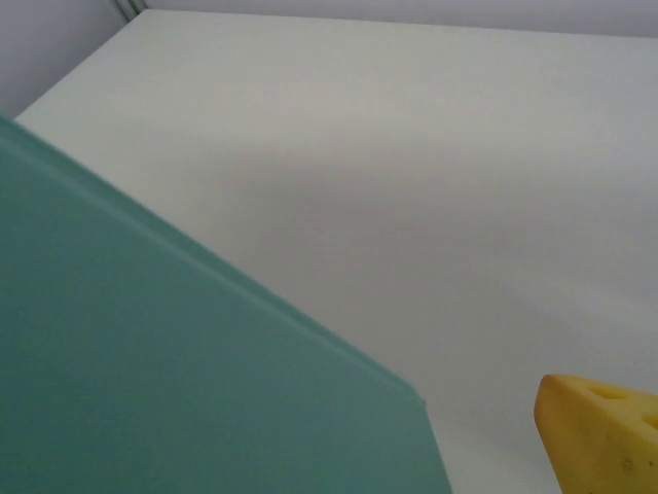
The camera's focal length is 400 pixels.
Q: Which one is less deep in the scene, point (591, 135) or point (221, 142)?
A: Point (591, 135).
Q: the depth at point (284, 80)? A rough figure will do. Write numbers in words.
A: Seventeen inches.
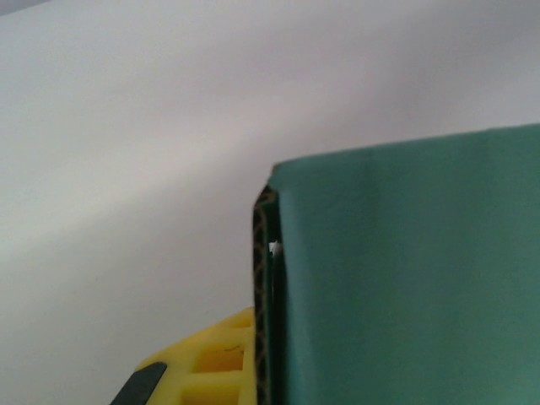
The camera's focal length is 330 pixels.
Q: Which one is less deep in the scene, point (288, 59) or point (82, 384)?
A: Point (82, 384).
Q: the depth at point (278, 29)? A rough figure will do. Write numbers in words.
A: Eleven inches.
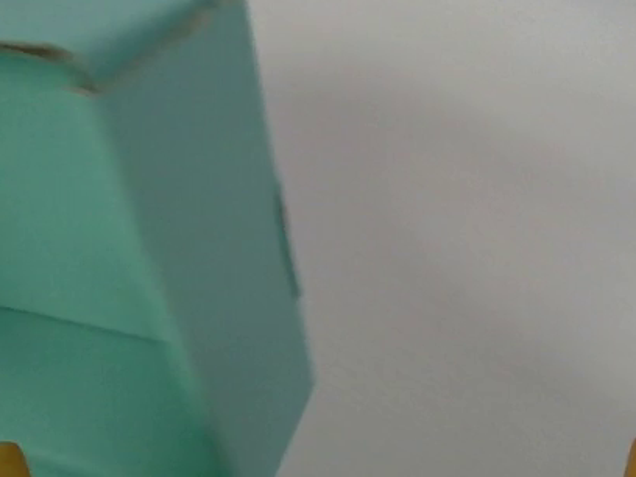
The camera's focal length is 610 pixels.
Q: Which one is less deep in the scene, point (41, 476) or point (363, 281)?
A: Point (41, 476).
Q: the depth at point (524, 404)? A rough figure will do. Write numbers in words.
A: Nine inches.
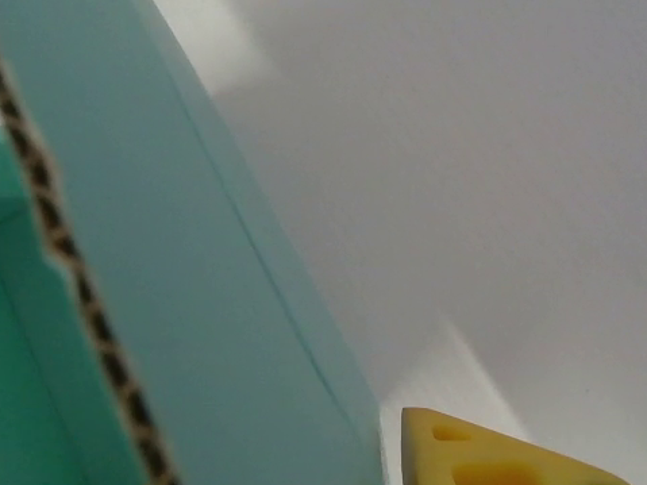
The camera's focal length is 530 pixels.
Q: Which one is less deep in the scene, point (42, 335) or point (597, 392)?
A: Point (597, 392).
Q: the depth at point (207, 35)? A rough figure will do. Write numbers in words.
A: Nine inches.
